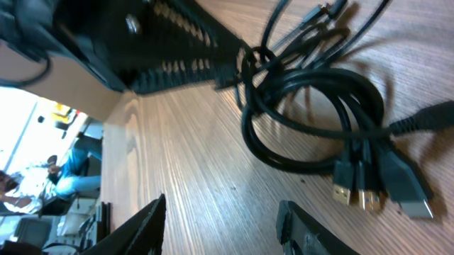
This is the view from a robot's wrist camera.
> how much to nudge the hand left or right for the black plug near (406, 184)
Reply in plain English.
For the black plug near (406, 184): 10.8 cm to the right.
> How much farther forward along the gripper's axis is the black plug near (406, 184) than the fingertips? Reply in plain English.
About 3.9 cm.
